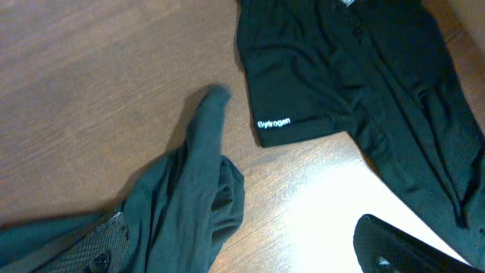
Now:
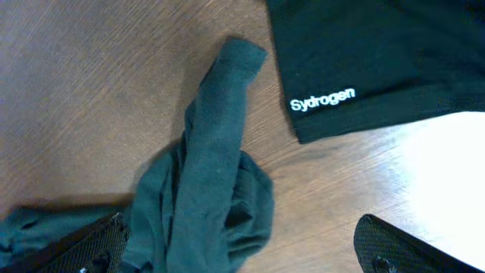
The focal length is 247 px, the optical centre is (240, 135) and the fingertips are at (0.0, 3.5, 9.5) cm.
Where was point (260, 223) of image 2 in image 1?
[236, 207]
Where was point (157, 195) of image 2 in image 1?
[151, 192]
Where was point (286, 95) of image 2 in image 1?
[254, 119]
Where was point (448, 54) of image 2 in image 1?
[327, 104]
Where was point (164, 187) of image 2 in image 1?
[161, 183]
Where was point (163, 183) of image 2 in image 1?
[159, 181]
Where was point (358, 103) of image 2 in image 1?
[292, 125]
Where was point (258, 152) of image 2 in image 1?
[234, 156]
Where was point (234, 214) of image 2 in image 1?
[218, 200]
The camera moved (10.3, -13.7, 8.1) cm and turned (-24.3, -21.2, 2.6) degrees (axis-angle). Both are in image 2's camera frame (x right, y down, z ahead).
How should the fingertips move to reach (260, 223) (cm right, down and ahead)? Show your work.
Match in image 1: (236, 207)
Lens distortion: small
Corrected for the turn = (236, 207) rotated by (24.3, 21.2, -2.6) degrees = (332, 98)
Parallax in y = 98 − 223 = -125 px
Pixels from centre = 98 − 135 = -37 px
Depth = (focal length × move down − pixels from centre × move ahead) ÷ parallax = (247 × (-13.7) − (-37) × 8.1) ÷ (-125) = (-3383.9 − (-299.7)) ÷ (-125) = -3084.2 ÷ (-125) = 24.7 cm
Right of the camera = (x − centre x) × depth ÷ focal length = (260 − 240) × 24.7 ÷ 247 = 2.0 cm
Down from the camera = (y − centre y) × depth ÷ focal length = (223 − 135) × 24.7 ÷ 247 = 8.8 cm
Offset = (right, down, depth) − fingertips = (2.0, 8.8, 24.7) − (0.0, 3.5, 9.5) = (2.0, 5.3, 15.2) cm
Between the fingers? no
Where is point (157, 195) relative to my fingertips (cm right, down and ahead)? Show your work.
Match in image 1: (151, 192)
Lens distortion: small
Corrected for the turn = (151, 192) rotated by (24.3, 21.2, -2.6) degrees = (248, 86)
Parallax in y = 86 − 195 = -109 px
Pixels from centre = 86 − 135 = -49 px
Depth = (focal length × move down − pixels from centre × move ahead) ÷ parallax = (247 × (-13.7) − (-49) × 8.1) ÷ (-109) = (-3383.9 − (-396.9)) ÷ (-109) = -2987 ÷ (-109) = 27.4 cm
Right of the camera = (x − centre x) × depth ÷ focal length = (157 − 240) × 27.4 ÷ 247 = -9.2 cm
Down from the camera = (y − centre y) × depth ÷ focal length = (195 − 135) × 27.4 ÷ 247 = 6.7 cm
Offset = (right, down, depth) − fingertips = (-9.2, 6.7, 27.4) − (0.0, 3.5, 9.5) = (-9.2, 3.2, 17.9) cm
Between the fingers? no
